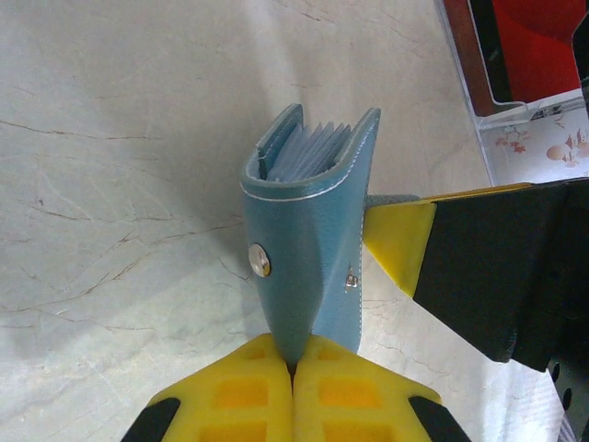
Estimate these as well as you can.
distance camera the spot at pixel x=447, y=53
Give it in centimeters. I'd estimate 20.3 cm.
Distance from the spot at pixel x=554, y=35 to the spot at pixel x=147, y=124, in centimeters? About 20.4 cm.
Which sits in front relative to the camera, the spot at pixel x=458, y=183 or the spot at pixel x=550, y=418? The spot at pixel x=458, y=183 is closest.
